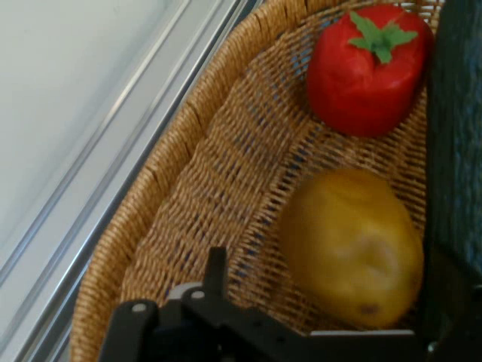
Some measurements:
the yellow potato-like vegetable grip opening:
8.0 centimetres
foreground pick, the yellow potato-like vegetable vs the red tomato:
The yellow potato-like vegetable
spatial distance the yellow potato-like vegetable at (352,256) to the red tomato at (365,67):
11.3 centimetres
